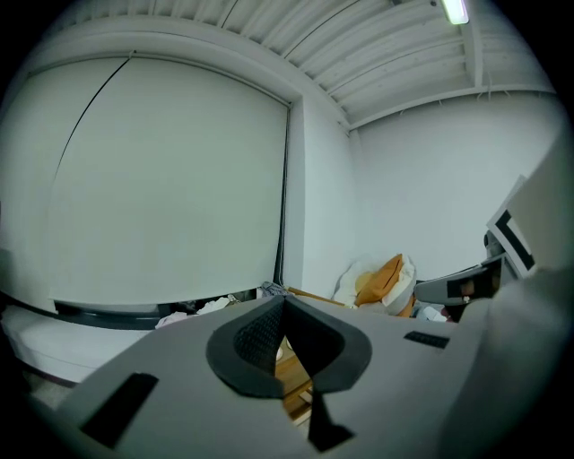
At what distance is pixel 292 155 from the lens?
3.817 ft

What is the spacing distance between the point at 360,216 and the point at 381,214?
25.9 centimetres

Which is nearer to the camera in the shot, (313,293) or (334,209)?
(313,293)

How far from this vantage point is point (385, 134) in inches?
53.02

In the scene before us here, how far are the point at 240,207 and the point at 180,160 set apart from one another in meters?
0.508

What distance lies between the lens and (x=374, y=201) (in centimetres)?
148.6

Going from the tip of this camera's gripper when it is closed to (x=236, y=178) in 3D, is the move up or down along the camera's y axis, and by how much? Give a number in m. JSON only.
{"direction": "up", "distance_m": 0.426}

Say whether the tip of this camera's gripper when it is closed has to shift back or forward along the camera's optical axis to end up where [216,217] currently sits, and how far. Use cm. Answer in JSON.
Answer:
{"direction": "forward", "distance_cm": 71.9}

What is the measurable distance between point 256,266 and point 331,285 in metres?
0.756

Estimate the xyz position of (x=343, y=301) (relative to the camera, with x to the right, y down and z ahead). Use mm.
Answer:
(538, 643, 1078)

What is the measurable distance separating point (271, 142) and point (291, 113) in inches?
21.63

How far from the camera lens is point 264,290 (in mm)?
1000

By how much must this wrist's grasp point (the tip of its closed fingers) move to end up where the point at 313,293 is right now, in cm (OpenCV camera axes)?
(23.6, 47.3, 94.2)

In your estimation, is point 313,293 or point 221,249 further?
point 313,293

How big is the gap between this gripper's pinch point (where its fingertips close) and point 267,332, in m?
0.040

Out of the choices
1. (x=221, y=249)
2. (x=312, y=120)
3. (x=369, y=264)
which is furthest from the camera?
(x=369, y=264)

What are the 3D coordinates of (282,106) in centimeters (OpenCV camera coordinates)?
(-2.3, -139.9, 120.4)

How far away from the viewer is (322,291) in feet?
3.723

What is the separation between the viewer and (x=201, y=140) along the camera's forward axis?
73.0 cm

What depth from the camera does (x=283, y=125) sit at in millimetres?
1211

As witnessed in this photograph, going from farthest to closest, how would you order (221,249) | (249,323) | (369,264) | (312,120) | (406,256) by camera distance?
(369,264), (312,120), (406,256), (221,249), (249,323)

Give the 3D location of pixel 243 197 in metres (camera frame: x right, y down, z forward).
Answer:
(-0.296, -0.240, 0.950)

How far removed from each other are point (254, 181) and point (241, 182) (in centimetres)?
10.7

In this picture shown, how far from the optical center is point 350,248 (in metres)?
1.498

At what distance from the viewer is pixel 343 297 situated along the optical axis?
3.698 feet

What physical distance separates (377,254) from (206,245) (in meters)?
1.722

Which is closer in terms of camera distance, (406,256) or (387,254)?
(406,256)
